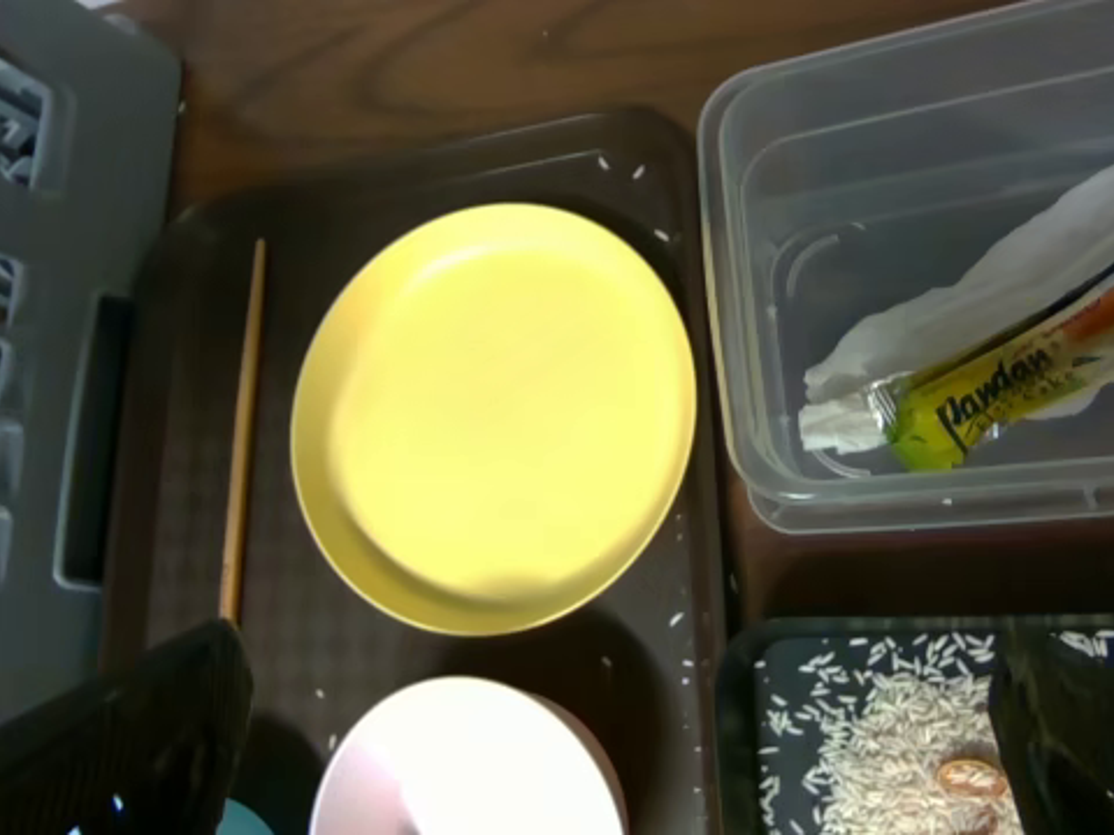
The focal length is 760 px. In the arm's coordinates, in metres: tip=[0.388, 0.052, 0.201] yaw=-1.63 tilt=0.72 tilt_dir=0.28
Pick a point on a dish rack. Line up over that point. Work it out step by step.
Dish rack: pixel (22, 119)
Going straight down, the gripper lands at: (767, 631)
Error right in the picture ≈ -0.337 m
Error up in the picture ≈ 0.236 m
Picture right, in the arm's axes = (cos(yaw), sin(yaw)) = (cos(-1.63), sin(-1.63)) = (-0.059, -0.998)
Picture up, in the arm's axes = (-sin(yaw), cos(yaw)) = (0.998, -0.059)
Move = error right × picture right + error up × picture up = -0.337 × (-0.059, -0.998) + 0.236 × (0.998, -0.059) = (0.255, 0.322) m
Goal = tip + move = (0.388, 0.052) + (0.255, 0.322) = (0.643, 0.374) m
Distance to move = √(0.255² + 0.322²) = 0.411 m
Lined up before moving (within 0.02 m)? 0.411 ≥ 0.02, so no
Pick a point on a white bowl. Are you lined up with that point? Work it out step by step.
White bowl: pixel (465, 761)
Going straight down, the gripper lands at: (767, 631)
Error right in the picture ≈ -0.123 m
Error up in the picture ≈ -0.053 m
Picture right, in the arm's axes = (cos(yaw), sin(yaw)) = (cos(-1.63), sin(-1.63)) = (-0.059, -0.998)
Picture up, in the arm's axes = (-sin(yaw), cos(yaw)) = (0.998, -0.059)
Move = error right × picture right + error up × picture up = -0.123 × (-0.059, -0.998) + (-0.053) × (0.998, -0.059) = (-0.046, 0.126) m
Goal = tip + move = (0.388, 0.052) + (-0.046, 0.126) = (0.342, 0.178) m
Distance to move = √((-0.046)² + 0.126²) = 0.134 m
Lined up (within 0.02 m)? 0.134 ≥ 0.02, so no
